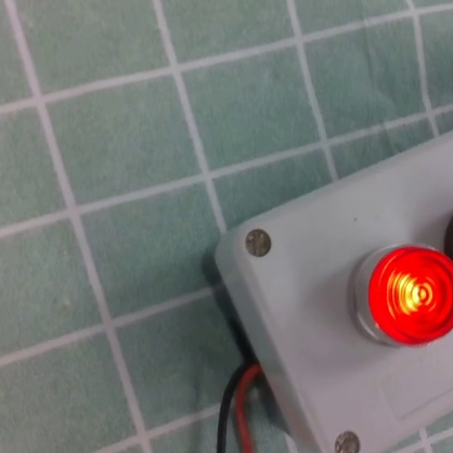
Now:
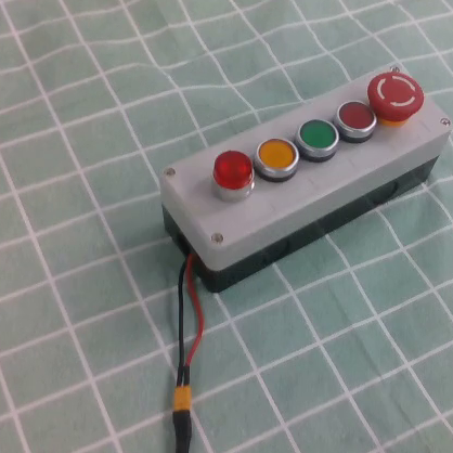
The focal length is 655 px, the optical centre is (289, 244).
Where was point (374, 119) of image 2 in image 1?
out of view
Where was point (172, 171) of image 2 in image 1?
[264, 241]
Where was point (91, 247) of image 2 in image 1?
[49, 301]
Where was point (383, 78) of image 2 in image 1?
out of view
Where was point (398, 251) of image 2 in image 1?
out of view
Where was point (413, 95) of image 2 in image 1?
out of view
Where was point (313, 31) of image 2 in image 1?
out of view
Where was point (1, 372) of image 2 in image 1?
out of view
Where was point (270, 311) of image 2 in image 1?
out of view
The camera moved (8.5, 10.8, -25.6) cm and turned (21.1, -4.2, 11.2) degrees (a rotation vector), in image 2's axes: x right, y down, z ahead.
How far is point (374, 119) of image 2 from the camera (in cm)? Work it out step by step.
Match in image 1: out of view, so can't triangulate
Estimated depth ≈ 44.3 cm
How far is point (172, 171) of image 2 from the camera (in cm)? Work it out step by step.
Match in image 1: (264, 241)
Lens distortion: small
With the camera's turn undone = (264, 241) rotated by (-21.1, 4.2, -11.2) degrees = (337, 492)
Disparity in y = 492 − 171 = 321 px
Pixels from centre = 492 − 244 = 248 px
Depth = (focal length × move down − pixels from centre × move ahead) ÷ disparity = (655 × 10.8 − 248 × (-25.6)) ÷ 321 = (7074 − (-6348.8)) ÷ 321 = 13422.8 ÷ 321 = 41.8 cm
